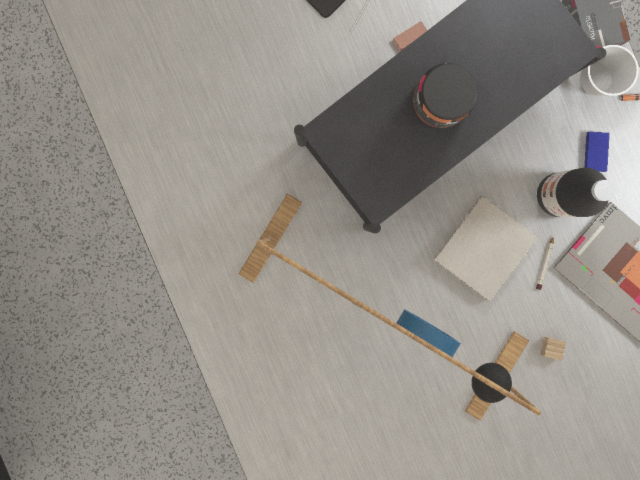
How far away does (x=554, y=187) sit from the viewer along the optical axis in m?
1.732

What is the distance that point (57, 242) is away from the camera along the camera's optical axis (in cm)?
268.3

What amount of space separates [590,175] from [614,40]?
27.5 cm

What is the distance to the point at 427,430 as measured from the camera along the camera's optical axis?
73.92 inches

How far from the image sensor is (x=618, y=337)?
73.80 inches

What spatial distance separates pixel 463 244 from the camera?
1.841 m

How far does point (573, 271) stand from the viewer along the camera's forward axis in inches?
73.18

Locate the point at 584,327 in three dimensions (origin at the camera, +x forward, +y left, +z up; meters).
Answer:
(1.874, -0.451, -0.149)

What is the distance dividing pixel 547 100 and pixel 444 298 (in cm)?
37.9

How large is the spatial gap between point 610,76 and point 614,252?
29.8cm

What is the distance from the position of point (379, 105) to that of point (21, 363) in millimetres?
1441

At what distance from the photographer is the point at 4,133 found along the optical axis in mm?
2678

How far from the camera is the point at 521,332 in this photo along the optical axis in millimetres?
1874

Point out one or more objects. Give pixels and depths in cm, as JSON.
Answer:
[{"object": "block", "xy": [553, 348], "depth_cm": 184.3}]

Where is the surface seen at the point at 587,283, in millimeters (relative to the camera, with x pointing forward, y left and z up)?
(1859, -453, -74)
